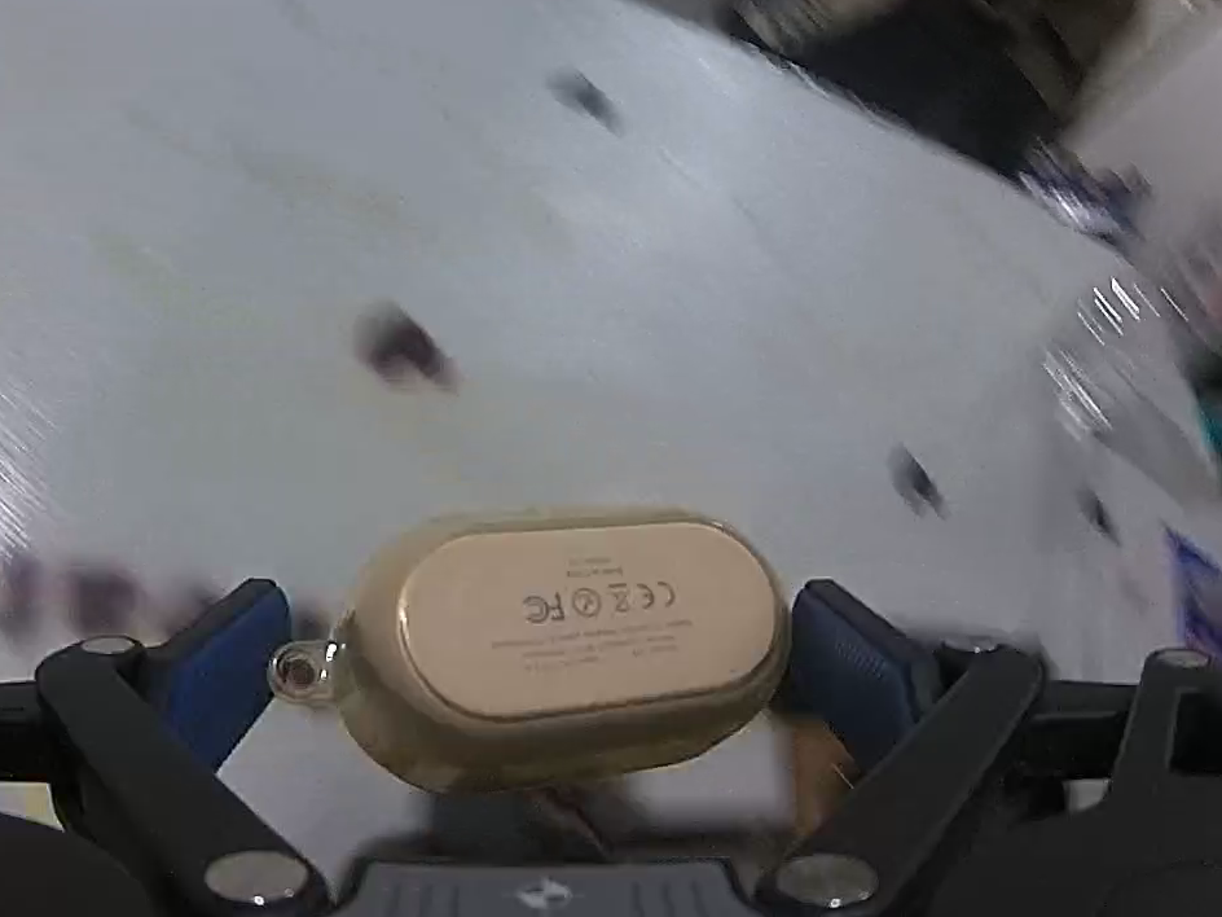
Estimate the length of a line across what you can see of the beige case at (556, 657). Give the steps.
Real size ≈ 3.7 cm
Opposite edges: (549, 516), (563, 781)
Size in pixels = √((563 − 549)² + (781 − 516)²) = 265 px
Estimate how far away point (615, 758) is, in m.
0.13
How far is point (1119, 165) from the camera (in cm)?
169.1
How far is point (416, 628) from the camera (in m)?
0.12
